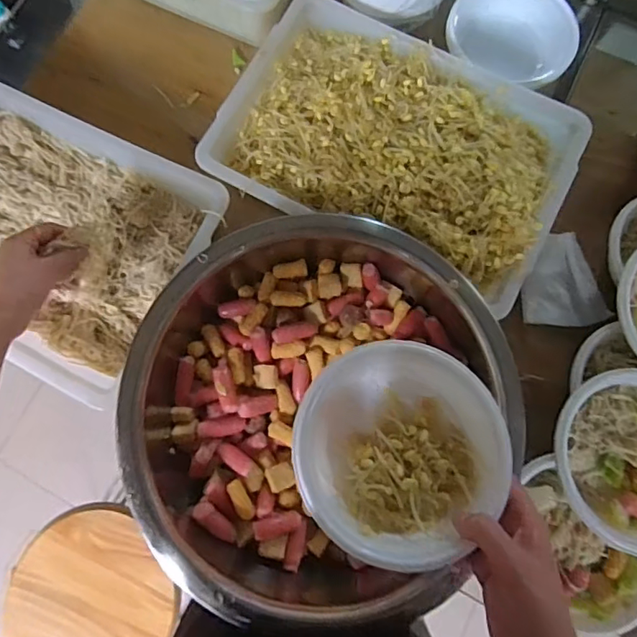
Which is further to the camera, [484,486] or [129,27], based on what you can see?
[129,27]

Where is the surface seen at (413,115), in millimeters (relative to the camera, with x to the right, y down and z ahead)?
(112, -247, 603)

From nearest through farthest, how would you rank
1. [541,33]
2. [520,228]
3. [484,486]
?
[484,486]
[520,228]
[541,33]

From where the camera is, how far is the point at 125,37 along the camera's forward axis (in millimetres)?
693

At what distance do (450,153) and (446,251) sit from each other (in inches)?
4.58

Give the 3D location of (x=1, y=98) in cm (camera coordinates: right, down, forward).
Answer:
(-41.2, -28.7, 62.9)

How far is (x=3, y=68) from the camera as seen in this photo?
4.718 ft

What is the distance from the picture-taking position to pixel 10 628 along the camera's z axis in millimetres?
912

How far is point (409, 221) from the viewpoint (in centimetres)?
59.0

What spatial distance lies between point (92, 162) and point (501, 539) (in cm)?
59.8

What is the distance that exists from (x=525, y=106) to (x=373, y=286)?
11.45 inches

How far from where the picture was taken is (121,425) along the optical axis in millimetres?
522

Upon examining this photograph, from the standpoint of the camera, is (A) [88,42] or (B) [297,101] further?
(A) [88,42]

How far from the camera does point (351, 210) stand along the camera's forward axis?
23.32 inches

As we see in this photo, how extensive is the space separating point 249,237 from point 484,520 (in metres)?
0.332

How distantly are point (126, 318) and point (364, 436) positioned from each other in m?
0.319

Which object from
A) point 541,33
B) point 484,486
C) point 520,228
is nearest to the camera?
point 484,486

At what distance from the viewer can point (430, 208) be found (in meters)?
0.598

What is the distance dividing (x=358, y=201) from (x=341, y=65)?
0.184 metres

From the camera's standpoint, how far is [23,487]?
1380 mm

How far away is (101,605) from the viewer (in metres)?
0.934

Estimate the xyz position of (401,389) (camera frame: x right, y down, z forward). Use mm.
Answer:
(75, 59, 501)
